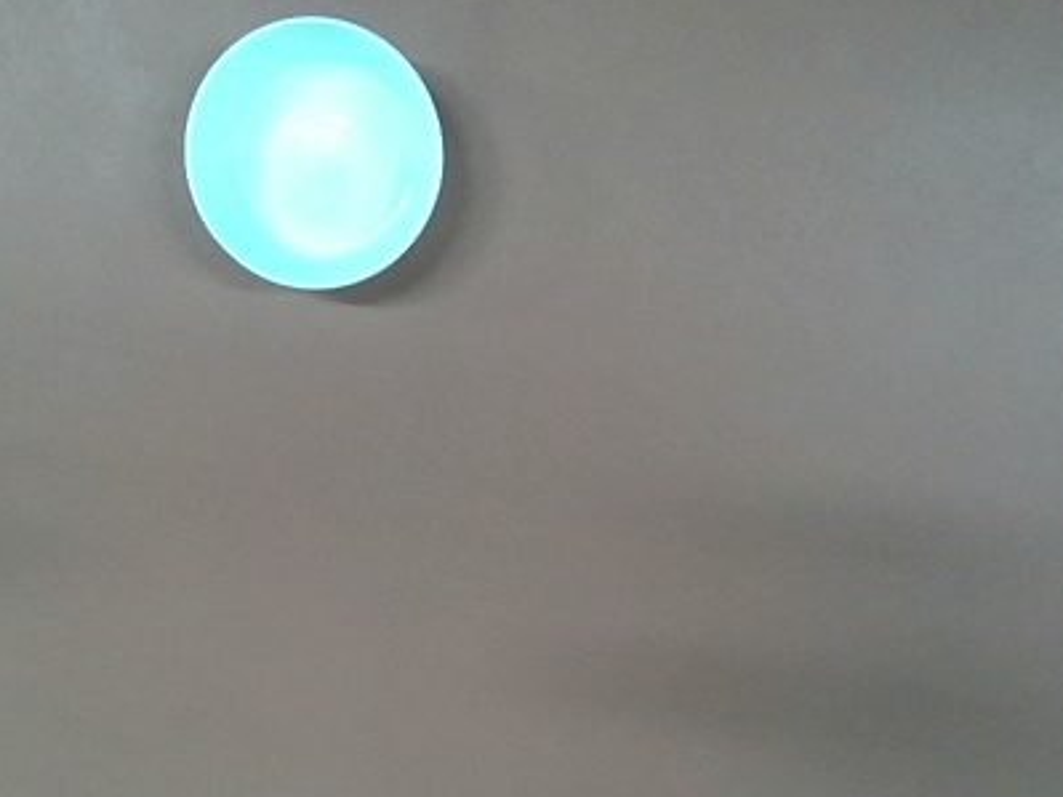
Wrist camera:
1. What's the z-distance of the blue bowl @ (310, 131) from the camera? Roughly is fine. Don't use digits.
five hundred four millimetres
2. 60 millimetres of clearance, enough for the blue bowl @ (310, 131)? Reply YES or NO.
NO
